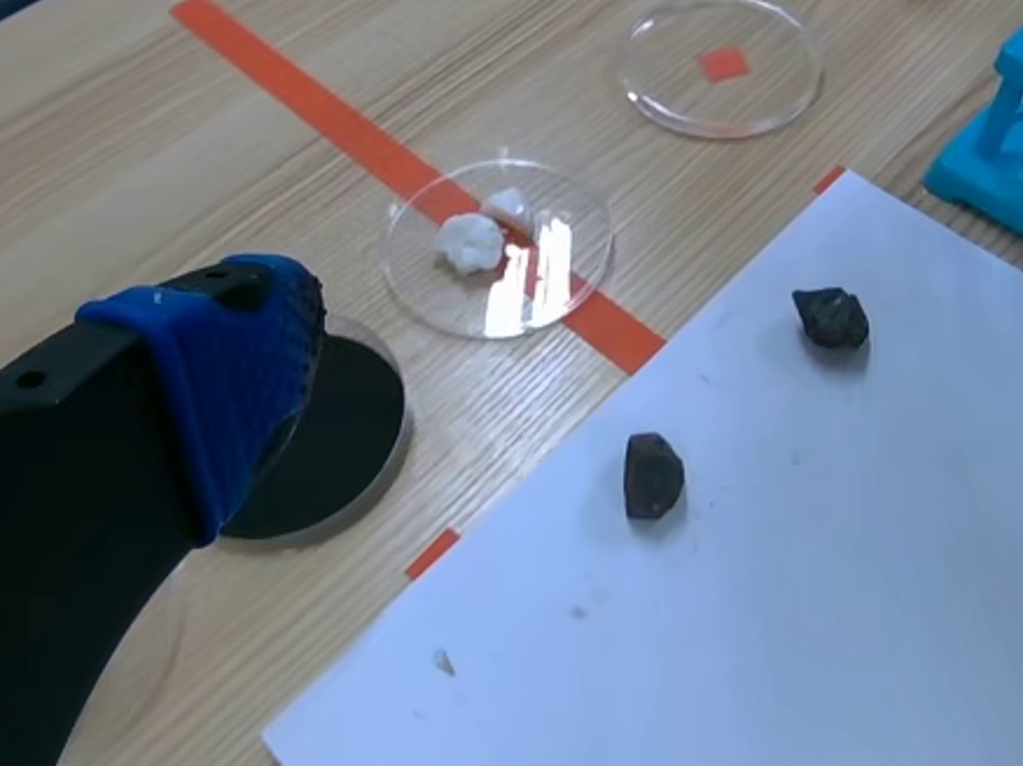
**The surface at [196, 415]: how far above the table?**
around 20.7 cm

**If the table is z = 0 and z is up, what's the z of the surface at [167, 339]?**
around 21.6 cm

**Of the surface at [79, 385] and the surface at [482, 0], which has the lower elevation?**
the surface at [482, 0]

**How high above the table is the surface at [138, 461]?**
around 21.1 cm

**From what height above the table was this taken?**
around 28.9 cm

